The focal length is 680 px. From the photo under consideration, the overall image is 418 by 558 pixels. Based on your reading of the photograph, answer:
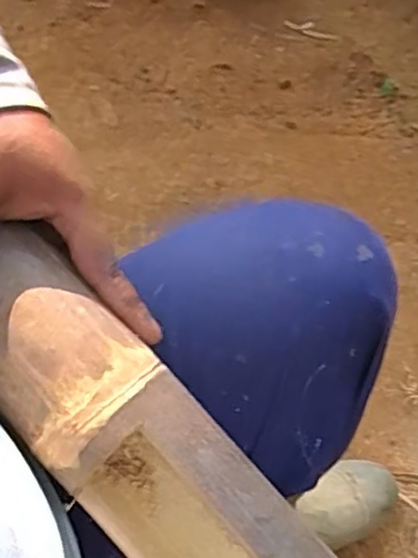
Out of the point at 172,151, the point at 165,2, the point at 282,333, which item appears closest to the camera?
the point at 282,333

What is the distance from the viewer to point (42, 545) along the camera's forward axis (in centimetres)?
30.9

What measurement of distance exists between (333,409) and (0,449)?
207mm

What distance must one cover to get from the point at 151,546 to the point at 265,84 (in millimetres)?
1134

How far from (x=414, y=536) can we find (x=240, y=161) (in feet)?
2.177

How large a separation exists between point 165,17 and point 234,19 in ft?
0.473

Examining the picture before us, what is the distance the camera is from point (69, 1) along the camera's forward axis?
1.556 m

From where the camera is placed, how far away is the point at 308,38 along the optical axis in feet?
4.765

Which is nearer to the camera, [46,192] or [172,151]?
[46,192]

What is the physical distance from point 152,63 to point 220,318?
3.575 ft

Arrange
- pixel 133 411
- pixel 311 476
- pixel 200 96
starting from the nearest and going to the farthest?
1. pixel 133 411
2. pixel 311 476
3. pixel 200 96

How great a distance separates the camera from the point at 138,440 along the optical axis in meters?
0.388

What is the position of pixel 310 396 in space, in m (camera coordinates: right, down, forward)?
(0.062, 0.072, 0.410)

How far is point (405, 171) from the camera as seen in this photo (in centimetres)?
116.5

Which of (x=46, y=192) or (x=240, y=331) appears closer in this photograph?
(x=46, y=192)

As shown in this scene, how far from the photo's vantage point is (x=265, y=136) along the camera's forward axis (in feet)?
4.064

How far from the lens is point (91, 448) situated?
0.323 metres

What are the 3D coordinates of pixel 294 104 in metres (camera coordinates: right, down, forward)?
(0.160, -0.320, 1.331)

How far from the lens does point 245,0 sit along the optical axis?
156.7 centimetres

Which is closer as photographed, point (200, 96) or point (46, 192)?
point (46, 192)

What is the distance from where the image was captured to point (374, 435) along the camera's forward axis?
868 millimetres

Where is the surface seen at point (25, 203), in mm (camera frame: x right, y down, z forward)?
(-92, -36, 350)
